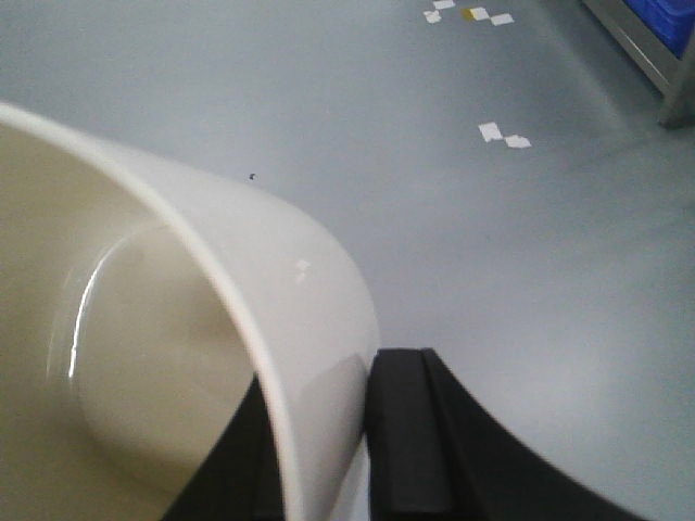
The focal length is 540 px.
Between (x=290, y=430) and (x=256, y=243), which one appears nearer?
(x=290, y=430)

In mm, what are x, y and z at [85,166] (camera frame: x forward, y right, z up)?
(133, -64, 19)

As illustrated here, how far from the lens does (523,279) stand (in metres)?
1.186

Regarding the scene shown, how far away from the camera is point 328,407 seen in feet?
0.284

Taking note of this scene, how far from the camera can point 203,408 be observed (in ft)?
0.518

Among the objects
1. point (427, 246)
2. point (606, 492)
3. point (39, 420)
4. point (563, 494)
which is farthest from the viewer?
point (427, 246)

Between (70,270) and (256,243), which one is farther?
(70,270)

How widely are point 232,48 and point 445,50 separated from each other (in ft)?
2.325

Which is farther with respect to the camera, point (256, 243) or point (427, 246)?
point (427, 246)

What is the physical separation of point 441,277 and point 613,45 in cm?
98.3

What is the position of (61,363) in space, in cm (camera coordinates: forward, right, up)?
(15.6, -8.2, -3.5)

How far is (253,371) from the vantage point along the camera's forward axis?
15.9cm

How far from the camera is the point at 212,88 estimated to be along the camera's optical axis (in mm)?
1836

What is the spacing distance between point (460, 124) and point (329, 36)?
26.89 inches

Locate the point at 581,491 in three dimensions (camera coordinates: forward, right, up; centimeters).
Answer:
(7.6, 3.3, -3.5)

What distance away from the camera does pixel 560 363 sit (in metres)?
1.062

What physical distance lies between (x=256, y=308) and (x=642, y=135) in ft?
5.071

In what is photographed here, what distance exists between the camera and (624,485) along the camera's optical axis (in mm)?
923

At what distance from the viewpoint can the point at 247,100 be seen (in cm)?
176.5

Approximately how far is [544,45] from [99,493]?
71.32 inches

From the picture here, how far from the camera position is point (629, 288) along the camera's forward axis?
1.134m

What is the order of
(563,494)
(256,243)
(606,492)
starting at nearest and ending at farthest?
(563,494)
(256,243)
(606,492)

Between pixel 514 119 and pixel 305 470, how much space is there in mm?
1544
